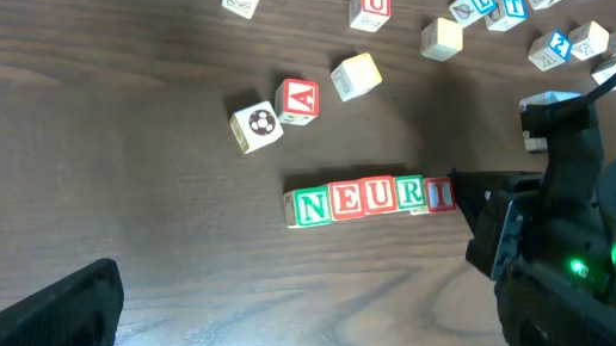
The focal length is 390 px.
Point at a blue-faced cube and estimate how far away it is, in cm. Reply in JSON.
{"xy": [509, 14], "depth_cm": 42.5}
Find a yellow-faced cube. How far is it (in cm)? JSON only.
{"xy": [442, 35], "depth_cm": 38.5}
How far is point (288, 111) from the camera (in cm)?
31.4
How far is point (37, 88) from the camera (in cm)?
28.4
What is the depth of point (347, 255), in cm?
33.5
